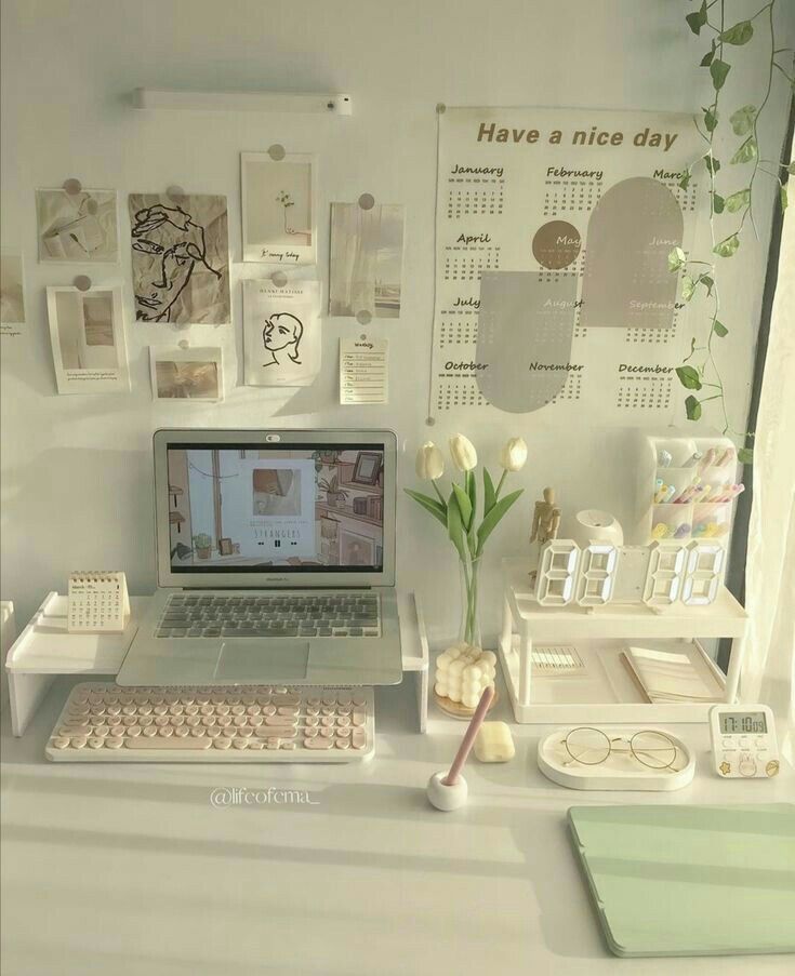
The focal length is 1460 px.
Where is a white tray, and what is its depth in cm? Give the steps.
Location: (613, 765)
Endpoints: (538, 759), (694, 770)
Span in the image = √((694 - 538)² + (770 - 759)²) = 156 px
Actual span ≈ 17.8 cm
Depth = focal length × actual span / span in the image = 1460 × 17.8 / 156 = 166.6 cm
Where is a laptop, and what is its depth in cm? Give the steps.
Location: (270, 561)
Endpoints: (193, 684), (355, 431)
Span in the image = √((355 - 193)² + (684 - 431)²) = 300 px
Actual span ≈ 37.1 cm
Depth = focal length × actual span / span in the image = 1460 × 37.1 / 300 = 180.6 cm
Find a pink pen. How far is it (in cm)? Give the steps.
Location: (453, 779)
Endpoints: (439, 809), (491, 685)
Span in the image = √((491 - 439)² + (809 - 685)²) = 134 px
Actual span ≈ 14.8 cm
Depth = focal length × actual span / span in the image = 1460 × 14.8 / 134 = 161.3 cm
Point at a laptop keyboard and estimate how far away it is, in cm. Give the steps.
Location: (272, 615)
Endpoints: (161, 617), (380, 613)
Span in the image = √((380 - 161)² + (617 - 613)²) = 219 px
Actual span ≈ 26.8 cm
Depth = focal length × actual span / span in the image = 1460 × 26.8 / 219 = 178.7 cm
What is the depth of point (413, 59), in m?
1.71
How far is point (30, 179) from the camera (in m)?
1.74
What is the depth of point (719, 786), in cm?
166.6
